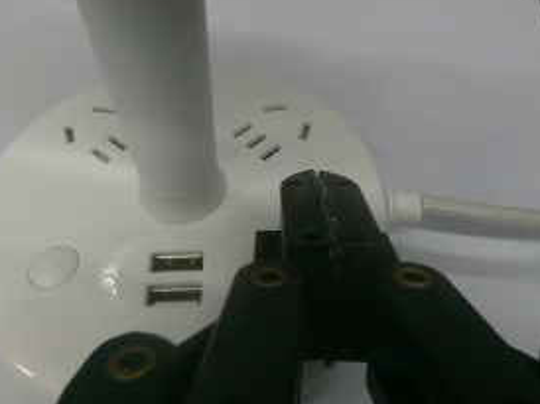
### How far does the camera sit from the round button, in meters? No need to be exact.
0.11 m

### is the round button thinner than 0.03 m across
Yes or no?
yes

